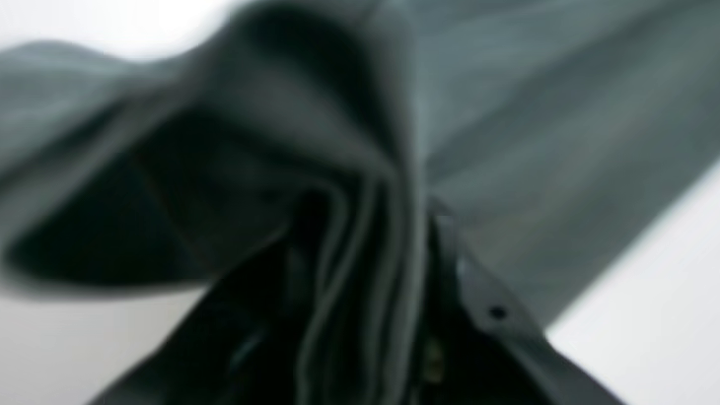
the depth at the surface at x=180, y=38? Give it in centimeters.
It's about 19.7 centimeters away.

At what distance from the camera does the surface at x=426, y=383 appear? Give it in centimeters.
Estimated at 9.5 centimeters.

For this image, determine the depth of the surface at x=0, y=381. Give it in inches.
Maybe 7.1 inches.

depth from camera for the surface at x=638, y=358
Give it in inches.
Its depth is about 8.9 inches.

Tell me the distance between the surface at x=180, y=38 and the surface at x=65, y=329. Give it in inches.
roughly 4.3 inches

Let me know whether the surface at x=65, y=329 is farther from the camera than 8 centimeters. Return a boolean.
True

